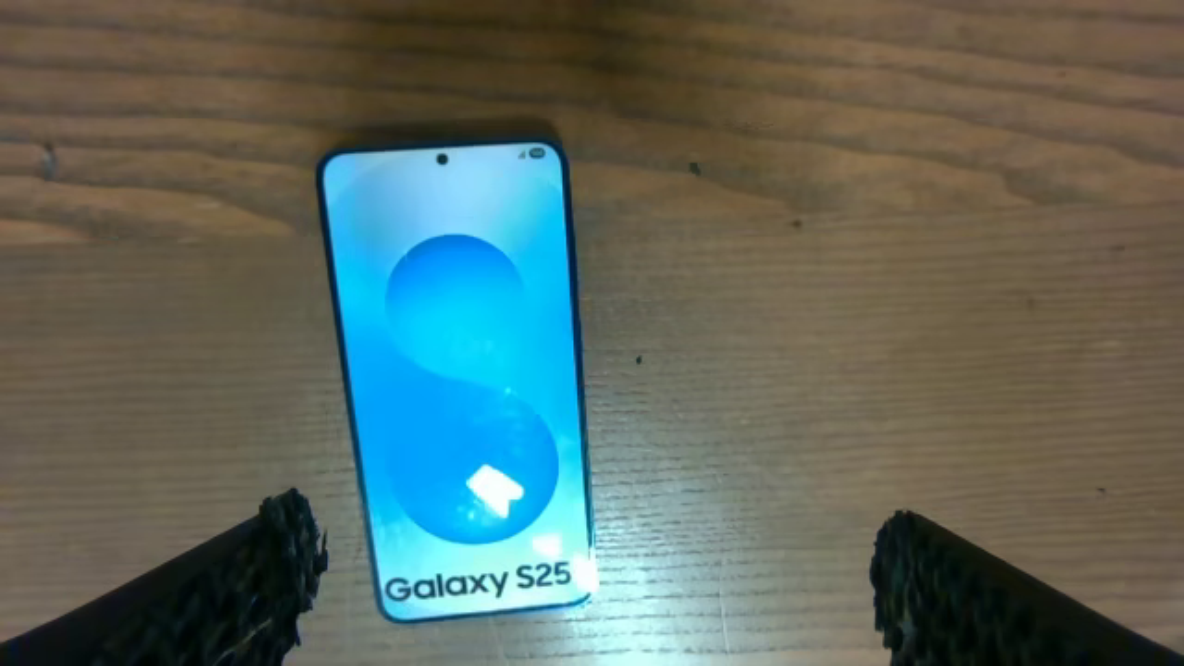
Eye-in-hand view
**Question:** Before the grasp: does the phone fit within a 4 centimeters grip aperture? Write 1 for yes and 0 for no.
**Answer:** 0

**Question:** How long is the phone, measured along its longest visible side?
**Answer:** around 15.7 centimeters

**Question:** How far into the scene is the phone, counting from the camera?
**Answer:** around 18.6 centimeters

